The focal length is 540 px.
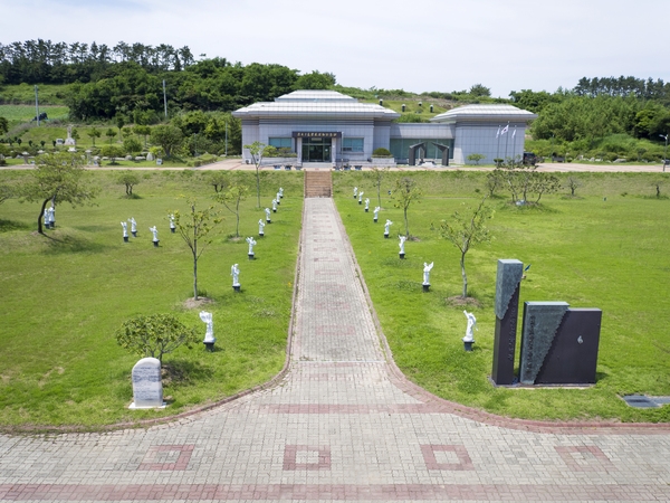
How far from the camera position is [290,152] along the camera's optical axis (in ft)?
174

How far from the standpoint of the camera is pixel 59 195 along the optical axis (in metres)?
23.1

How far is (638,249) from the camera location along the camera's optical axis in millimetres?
23062

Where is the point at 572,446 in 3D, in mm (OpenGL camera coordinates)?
(3929, -3226, -8930)

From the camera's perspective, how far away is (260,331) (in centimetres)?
1348

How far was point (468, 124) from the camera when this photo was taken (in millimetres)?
56500

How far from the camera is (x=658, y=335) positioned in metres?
13.5

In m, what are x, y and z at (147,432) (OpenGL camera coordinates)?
(-3.21, -3.10, -9.26)

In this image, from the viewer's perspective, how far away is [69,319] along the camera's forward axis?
14188mm

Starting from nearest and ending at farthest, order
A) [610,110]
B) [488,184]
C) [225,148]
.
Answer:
[488,184]
[225,148]
[610,110]

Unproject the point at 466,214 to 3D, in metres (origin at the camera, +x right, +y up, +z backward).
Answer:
(7.51, 2.14, -30.88)

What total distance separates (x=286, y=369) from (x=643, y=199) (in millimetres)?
38307

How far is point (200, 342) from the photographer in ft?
41.7

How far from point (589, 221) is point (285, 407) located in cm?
2568

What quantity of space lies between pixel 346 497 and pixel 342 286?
10.5 meters

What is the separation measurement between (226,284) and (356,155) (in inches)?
1532

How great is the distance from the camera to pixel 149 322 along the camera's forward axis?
10.6 meters

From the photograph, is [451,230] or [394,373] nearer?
[394,373]

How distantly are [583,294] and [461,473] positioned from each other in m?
10.6

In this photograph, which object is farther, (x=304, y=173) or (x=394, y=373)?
(x=304, y=173)

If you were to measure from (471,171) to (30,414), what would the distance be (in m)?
42.1

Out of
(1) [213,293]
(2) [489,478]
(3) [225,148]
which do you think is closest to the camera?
(2) [489,478]

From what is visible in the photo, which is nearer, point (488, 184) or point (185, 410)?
point (185, 410)
